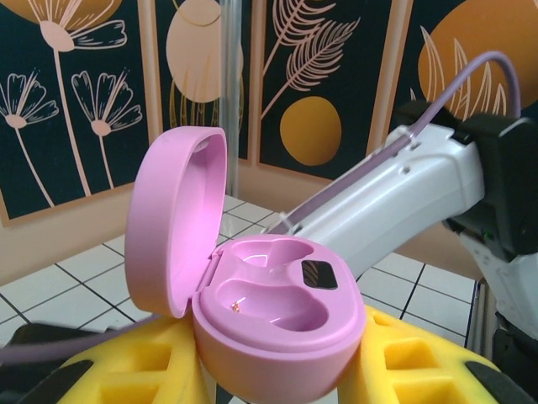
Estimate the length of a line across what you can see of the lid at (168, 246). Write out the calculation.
True size ≈ 4.0 cm
Edge pixels: (157, 312), (191, 126)
Size in pixels = √((191 - 157)² + (312 - 126)²) = 189 px
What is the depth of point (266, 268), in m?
0.09
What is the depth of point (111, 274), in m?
0.63
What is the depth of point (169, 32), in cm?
74.8
